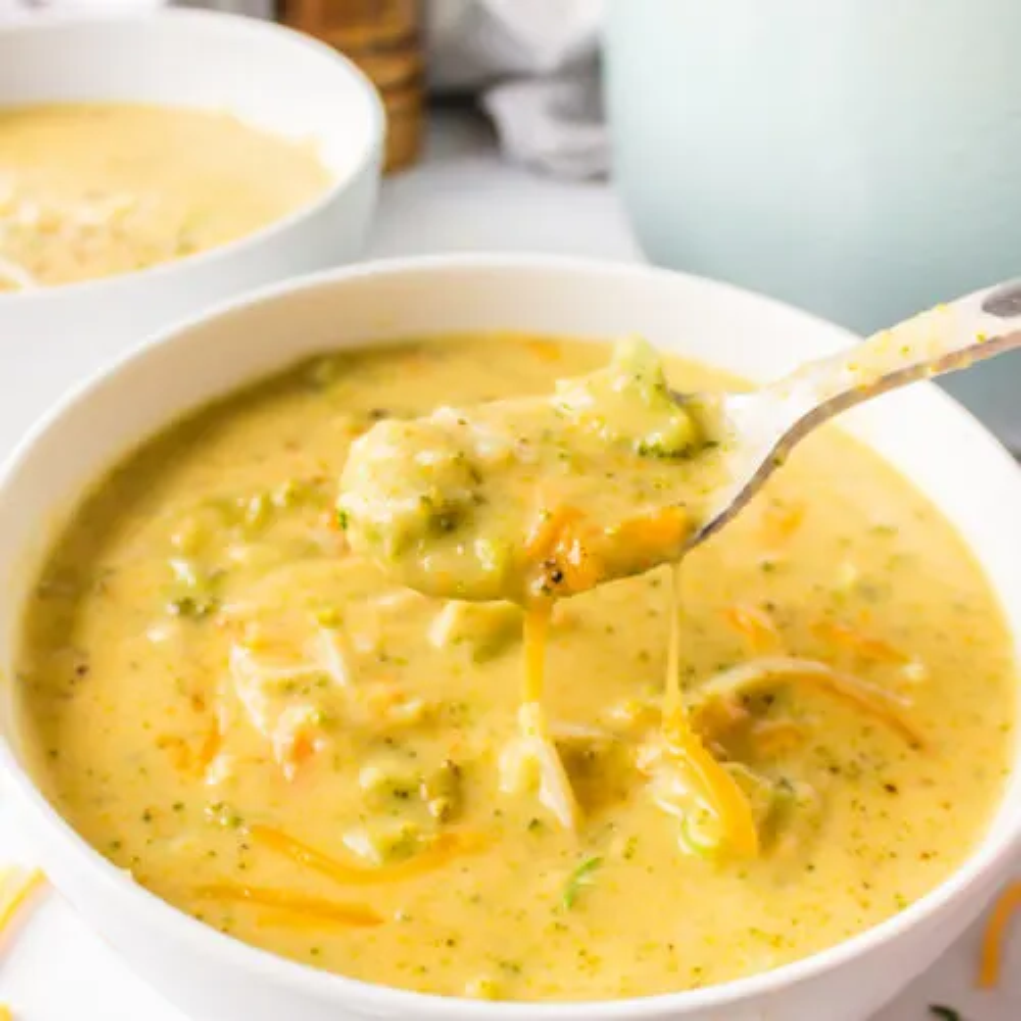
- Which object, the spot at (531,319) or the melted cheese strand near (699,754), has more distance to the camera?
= spot at (531,319)
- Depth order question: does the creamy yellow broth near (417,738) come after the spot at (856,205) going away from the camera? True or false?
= false
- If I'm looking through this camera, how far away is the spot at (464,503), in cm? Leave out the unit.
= 37.6
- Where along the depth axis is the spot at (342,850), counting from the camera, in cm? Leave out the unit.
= 36.1
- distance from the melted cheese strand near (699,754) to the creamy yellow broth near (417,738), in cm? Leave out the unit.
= 4.0
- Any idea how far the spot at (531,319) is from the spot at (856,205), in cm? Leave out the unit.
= 5.8
